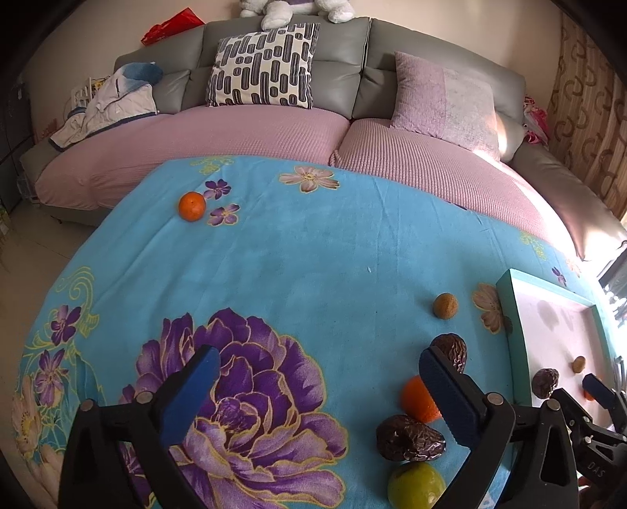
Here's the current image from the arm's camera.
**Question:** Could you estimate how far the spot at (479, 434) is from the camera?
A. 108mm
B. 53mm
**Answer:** B.

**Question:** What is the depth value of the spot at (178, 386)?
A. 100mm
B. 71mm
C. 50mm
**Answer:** B.

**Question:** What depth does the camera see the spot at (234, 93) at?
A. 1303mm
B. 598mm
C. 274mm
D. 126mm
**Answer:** B.

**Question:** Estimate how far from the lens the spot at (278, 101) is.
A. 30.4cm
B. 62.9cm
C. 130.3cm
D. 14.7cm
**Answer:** B.

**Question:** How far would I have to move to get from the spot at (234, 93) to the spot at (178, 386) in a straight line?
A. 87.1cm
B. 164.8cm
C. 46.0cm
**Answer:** A.

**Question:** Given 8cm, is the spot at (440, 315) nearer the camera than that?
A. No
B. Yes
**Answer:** A.

